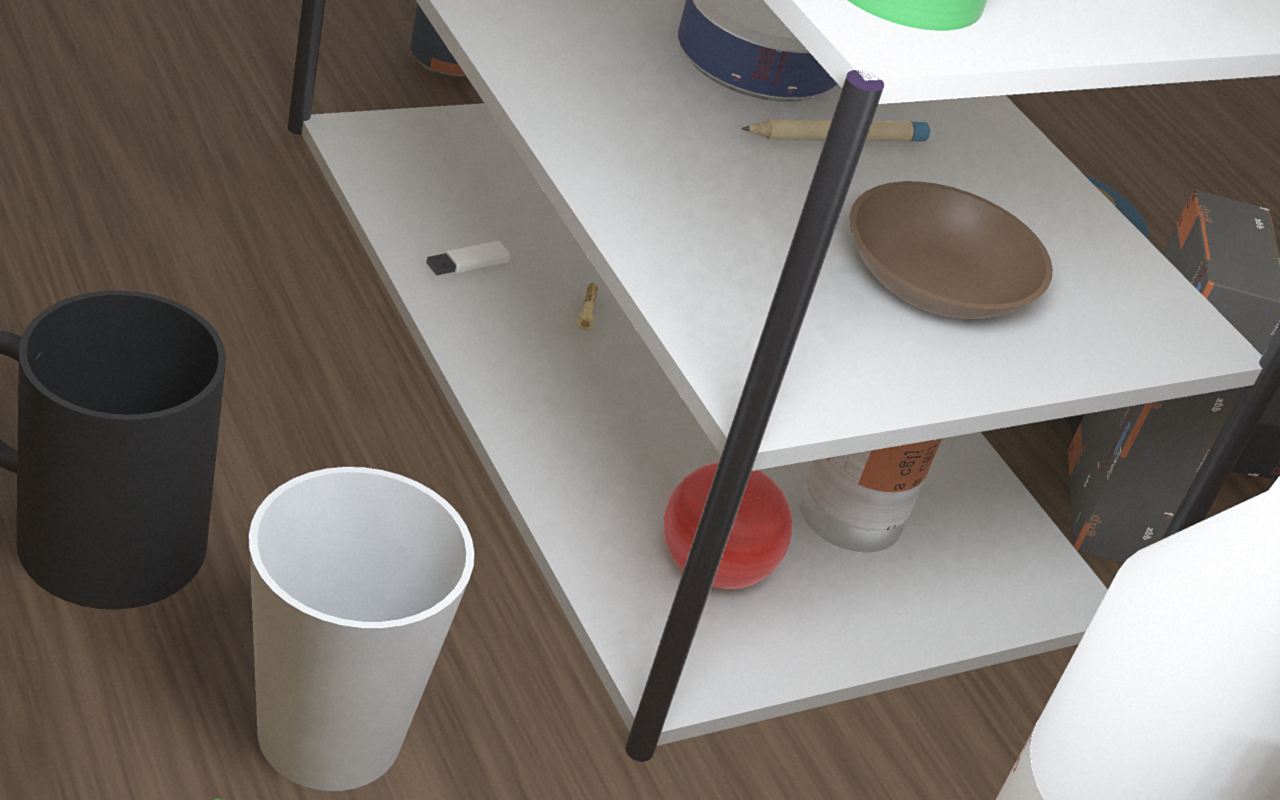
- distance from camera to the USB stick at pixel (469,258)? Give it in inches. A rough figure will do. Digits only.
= 41
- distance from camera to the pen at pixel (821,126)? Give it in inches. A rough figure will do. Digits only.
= 36
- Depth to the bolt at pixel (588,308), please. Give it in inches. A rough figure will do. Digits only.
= 41
